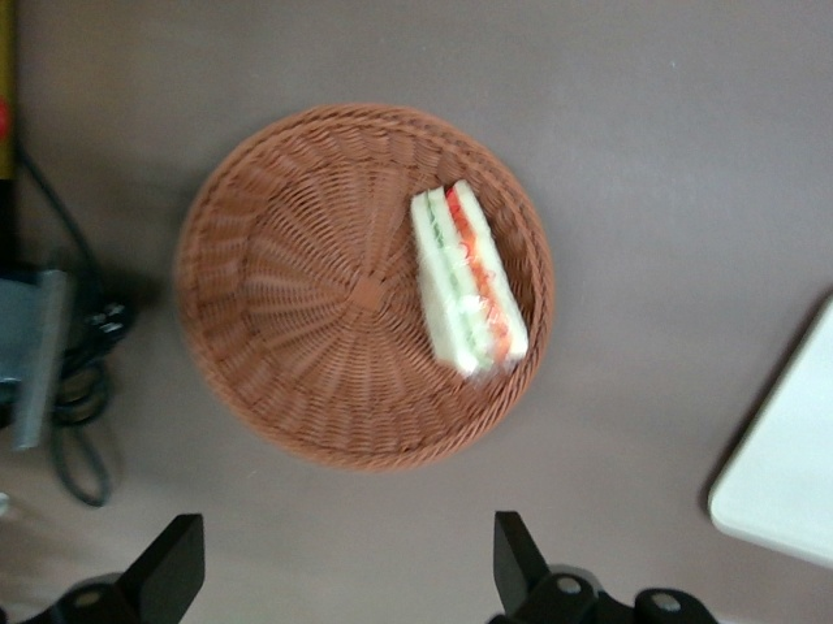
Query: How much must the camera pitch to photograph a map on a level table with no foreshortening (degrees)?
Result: About 16°.
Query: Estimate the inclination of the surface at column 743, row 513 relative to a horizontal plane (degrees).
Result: About 1°.
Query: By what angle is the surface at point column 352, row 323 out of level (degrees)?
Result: About 3°.
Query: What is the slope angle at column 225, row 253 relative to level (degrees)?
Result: About 49°.
